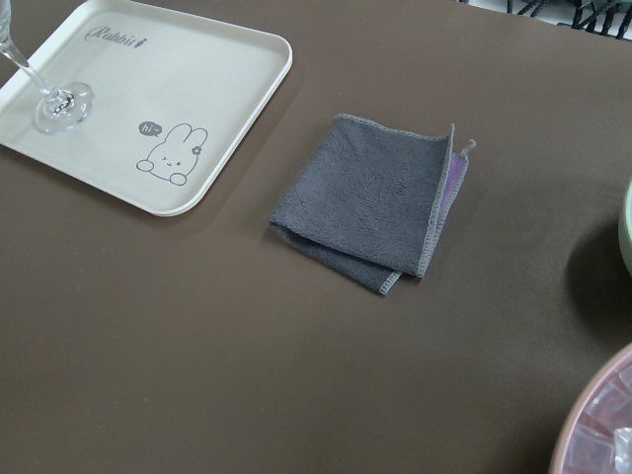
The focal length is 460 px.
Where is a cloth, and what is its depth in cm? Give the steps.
Position in the image: (370, 197)
Endpoints: (313, 153), (444, 224)
Span in pixels = sqrt((444 - 313)^2 + (224 - 153)^2) = 149 px
Physical span: about 12.3 cm
Distance from the camera = focal length * physical span / span in pixels = 460 * 12.3 / 149 = 38.0 cm
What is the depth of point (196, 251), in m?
0.38
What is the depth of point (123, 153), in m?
0.45
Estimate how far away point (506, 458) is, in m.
0.28
